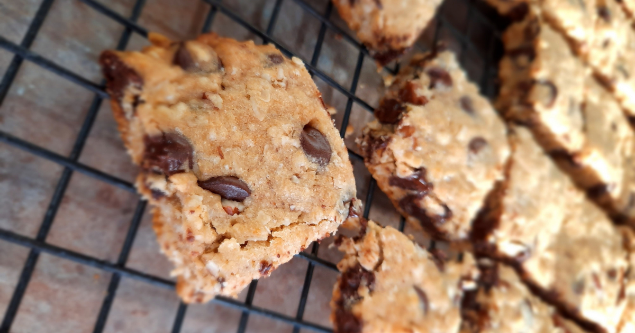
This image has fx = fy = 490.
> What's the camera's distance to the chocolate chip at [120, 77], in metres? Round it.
0.10
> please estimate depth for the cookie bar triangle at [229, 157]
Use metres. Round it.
0.11
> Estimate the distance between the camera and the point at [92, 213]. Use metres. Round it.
0.13
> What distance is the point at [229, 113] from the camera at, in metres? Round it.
0.11
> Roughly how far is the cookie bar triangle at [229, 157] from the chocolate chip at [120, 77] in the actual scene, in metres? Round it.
0.03
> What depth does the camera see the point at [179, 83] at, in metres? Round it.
0.11
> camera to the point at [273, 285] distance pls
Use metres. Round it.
0.15
